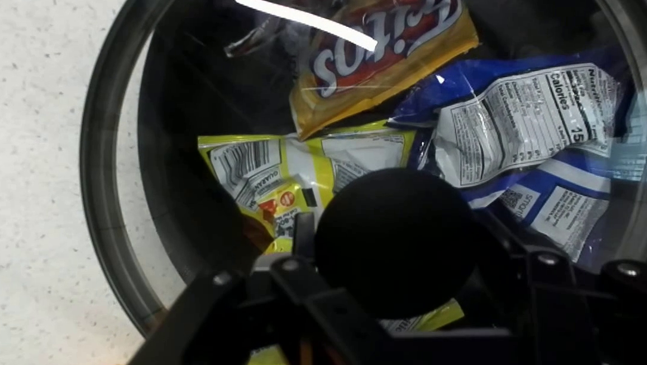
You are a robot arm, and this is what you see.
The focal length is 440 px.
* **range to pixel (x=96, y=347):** 30 centimeters
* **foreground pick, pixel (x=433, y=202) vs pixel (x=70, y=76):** Pixel (x=433, y=202)
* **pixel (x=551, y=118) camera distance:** 23 centimeters
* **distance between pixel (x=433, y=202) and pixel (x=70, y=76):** 23 centimeters
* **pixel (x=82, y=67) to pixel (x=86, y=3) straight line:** 4 centimeters
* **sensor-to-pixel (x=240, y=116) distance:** 27 centimeters
